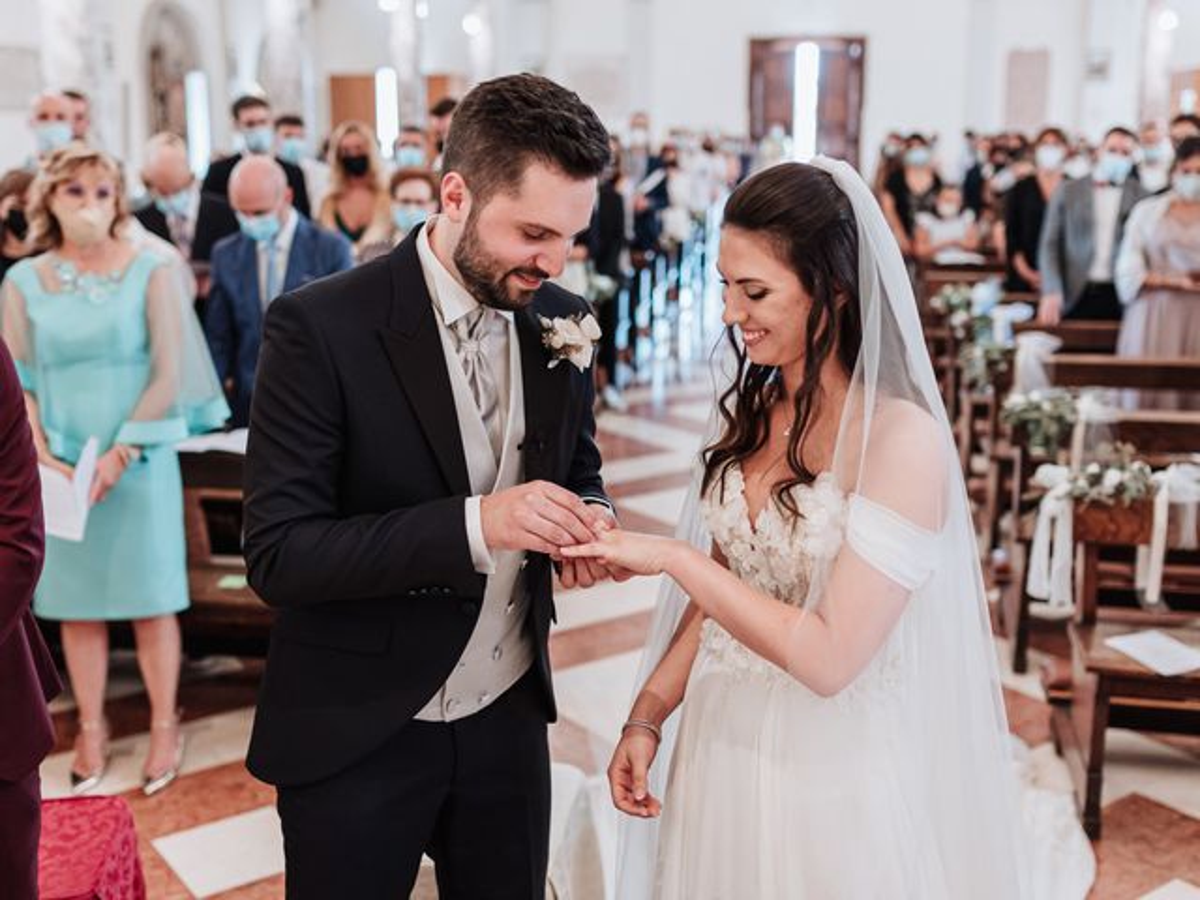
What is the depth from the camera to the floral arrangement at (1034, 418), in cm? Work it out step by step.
Edge pixels: (1001, 417), (1076, 417)
Real span parallel to the image plane ≈ 25.8 cm
Apparent span = 1076 − 1001 = 75 px
Focal length ≈ 1300 px
Depth = focal length × real span ÷ apparent span = 1300 × 25.8 ÷ 75 = 447.2 cm
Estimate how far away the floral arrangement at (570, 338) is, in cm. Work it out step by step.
Edge pixels: (541, 336), (601, 336)
Real span parallel to the image plane ≈ 8.9 cm
Apparent span = 601 − 541 = 60 px
Depth = focal length × real span ÷ apparent span = 1300 × 8.9 ÷ 60 = 192.8 cm
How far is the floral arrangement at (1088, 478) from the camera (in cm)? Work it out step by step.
Edge pixels: (1043, 498), (1152, 471)
Real span parallel to the image plane ≈ 32.5 cm
Apparent span = √((1152 − 1043)² + (498 − 471)²) = 112 px
Depth = focal length × real span ÷ apparent span = 1300 × 32.5 ÷ 112 = 377.2 cm
